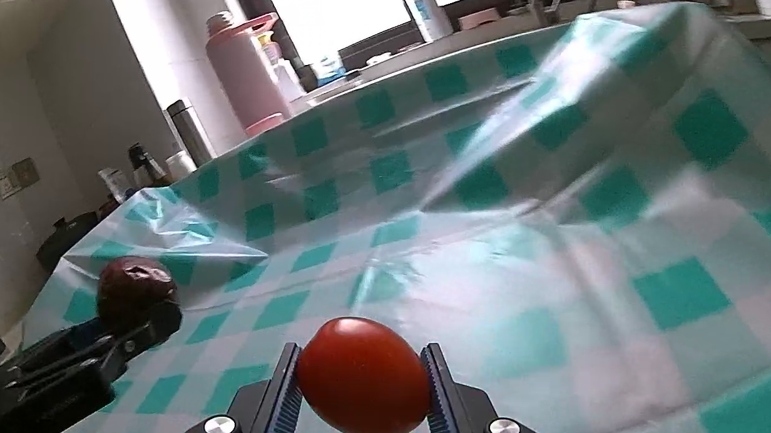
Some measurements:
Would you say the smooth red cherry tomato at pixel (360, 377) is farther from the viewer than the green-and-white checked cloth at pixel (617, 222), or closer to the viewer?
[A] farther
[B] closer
B
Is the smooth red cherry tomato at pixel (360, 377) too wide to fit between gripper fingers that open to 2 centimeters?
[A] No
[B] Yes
B
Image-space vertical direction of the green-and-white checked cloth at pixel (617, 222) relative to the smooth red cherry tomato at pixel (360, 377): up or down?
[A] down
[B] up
B
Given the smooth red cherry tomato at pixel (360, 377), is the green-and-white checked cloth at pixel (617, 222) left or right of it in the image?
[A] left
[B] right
B
